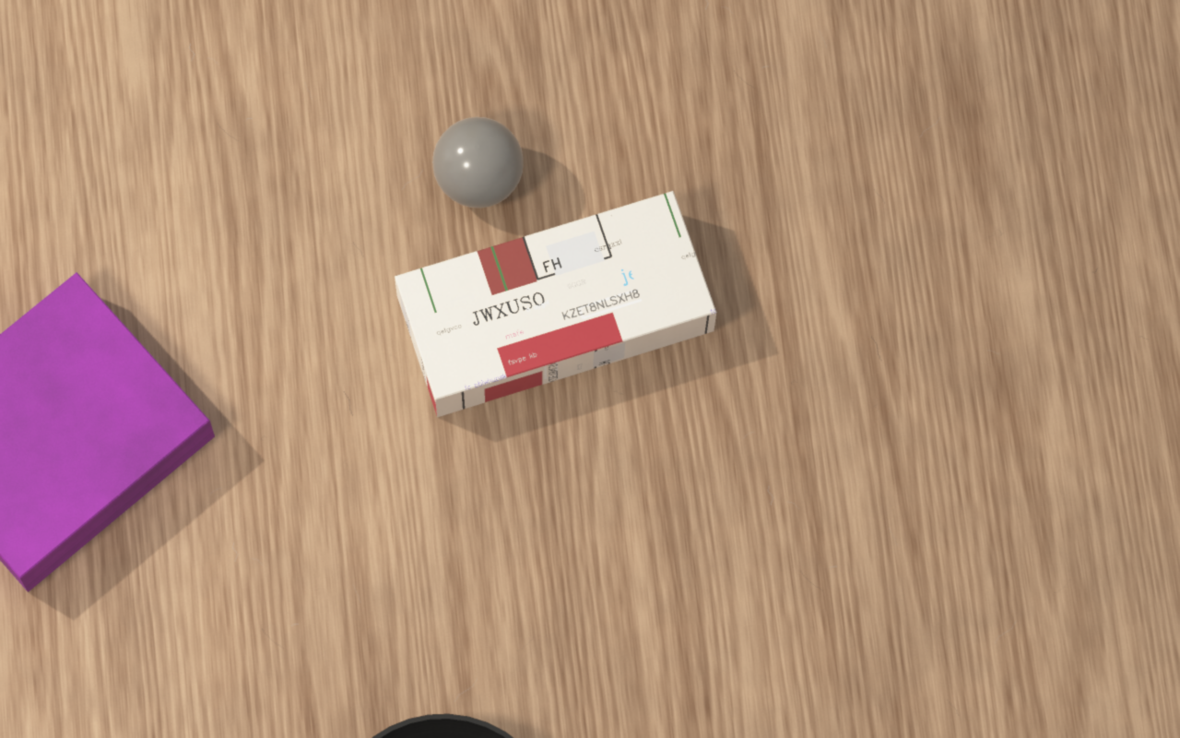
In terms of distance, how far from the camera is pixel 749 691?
2219 mm

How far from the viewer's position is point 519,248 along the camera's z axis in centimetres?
225.9

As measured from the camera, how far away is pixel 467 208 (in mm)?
2308

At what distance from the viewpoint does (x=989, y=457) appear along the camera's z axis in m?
2.264

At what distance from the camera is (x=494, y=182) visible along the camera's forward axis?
226.4 cm

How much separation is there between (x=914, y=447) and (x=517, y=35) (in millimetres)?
368

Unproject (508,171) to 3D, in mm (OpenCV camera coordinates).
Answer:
(-51, -122, 2267)

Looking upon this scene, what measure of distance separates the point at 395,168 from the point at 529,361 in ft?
0.552

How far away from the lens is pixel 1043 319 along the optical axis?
7.517 feet

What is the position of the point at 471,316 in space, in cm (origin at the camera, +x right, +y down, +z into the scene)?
(-7.3, -3.2, 224.5)

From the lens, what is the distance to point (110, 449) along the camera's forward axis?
2.220m

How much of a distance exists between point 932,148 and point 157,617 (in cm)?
57.0

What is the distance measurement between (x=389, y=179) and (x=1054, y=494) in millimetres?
461

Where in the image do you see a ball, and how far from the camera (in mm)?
[477,162], 2258 mm

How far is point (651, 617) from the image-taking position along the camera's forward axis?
2232mm
